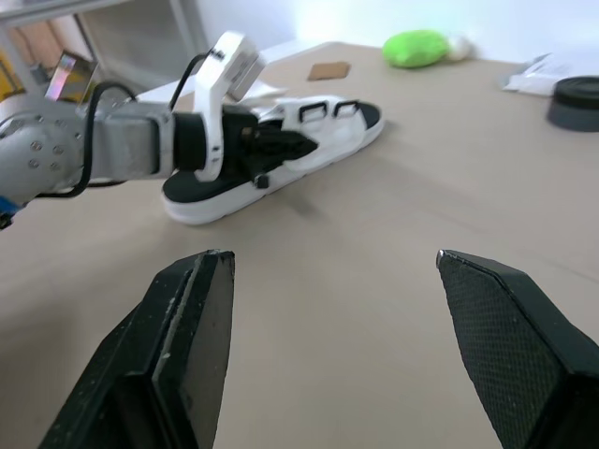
<question>If you measured from the camera, would the spot at pixel <386, 62> or the spot at pixel <196, 306> be closer?</question>
<answer>The spot at pixel <196, 306></answer>
<question>Which lies at a shorter distance from the camera: the spot at pixel <309, 104> or the spot at pixel <216, 385>?</question>
<answer>The spot at pixel <216, 385></answer>
<question>What's the distance from my viewpoint to the spot at pixel <500, 420>?</question>
<answer>7.1 cm</answer>
